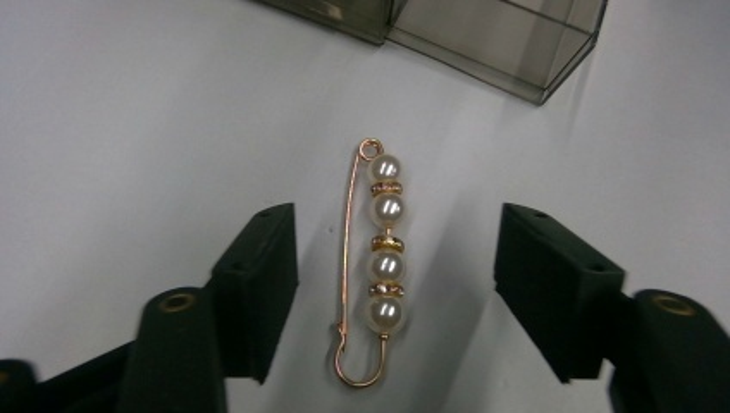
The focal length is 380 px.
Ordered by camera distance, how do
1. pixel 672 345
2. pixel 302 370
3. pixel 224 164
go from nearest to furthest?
pixel 672 345
pixel 302 370
pixel 224 164

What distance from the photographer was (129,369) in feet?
0.158

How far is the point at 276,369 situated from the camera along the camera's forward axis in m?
0.108

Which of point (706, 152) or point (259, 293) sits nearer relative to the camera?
point (259, 293)

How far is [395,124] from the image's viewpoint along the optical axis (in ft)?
0.447

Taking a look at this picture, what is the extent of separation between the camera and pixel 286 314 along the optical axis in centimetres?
8.8

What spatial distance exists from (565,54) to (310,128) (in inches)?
3.49

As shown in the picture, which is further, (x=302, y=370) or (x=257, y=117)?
(x=257, y=117)

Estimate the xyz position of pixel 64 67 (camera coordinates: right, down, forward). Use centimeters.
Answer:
(-11.4, -5.3, 14.1)

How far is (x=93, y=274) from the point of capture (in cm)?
11.6

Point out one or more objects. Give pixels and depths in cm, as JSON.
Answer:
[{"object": "gold pin", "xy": [376, 262], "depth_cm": 11.4}]

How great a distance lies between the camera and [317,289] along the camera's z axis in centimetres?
11.6

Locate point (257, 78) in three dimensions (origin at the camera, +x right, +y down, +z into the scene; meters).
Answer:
(-0.041, -0.049, 0.141)

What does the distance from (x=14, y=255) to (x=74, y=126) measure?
47mm

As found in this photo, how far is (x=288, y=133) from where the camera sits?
13.4 cm

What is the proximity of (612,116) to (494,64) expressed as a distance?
4.9cm

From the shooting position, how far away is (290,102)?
5.44 inches

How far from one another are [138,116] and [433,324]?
12.6cm
